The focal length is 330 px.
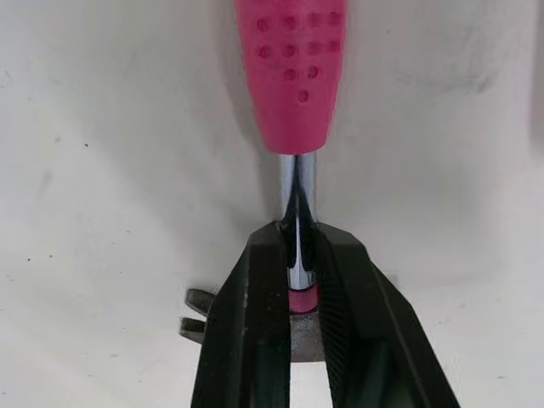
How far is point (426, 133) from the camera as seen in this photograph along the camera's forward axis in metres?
0.083

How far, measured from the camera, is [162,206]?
0.095 m

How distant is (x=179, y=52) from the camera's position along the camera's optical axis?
0.242 feet

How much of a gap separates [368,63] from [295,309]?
68mm

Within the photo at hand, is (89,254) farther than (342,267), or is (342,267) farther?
(89,254)

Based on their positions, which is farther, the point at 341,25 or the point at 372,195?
the point at 372,195

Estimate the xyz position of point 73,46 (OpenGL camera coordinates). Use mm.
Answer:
(-43, 35, -73)

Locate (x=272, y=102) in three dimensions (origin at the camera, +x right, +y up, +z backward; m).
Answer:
(0.001, 0.022, -0.069)

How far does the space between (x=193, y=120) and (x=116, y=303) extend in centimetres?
7.6

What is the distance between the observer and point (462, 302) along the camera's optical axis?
4.61 inches

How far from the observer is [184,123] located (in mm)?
82

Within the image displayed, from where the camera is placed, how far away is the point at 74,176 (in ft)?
0.296

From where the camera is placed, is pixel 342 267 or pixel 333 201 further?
pixel 333 201

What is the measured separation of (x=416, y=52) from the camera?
7.3 cm

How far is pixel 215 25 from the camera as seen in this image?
7.1 cm

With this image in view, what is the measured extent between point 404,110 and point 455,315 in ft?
0.276

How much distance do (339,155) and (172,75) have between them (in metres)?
0.045

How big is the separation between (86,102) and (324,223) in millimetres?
68

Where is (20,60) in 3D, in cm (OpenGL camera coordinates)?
(-5.6, 3.3, -7.4)

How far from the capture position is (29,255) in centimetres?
10.6

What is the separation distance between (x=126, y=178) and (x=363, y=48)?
0.225 feet
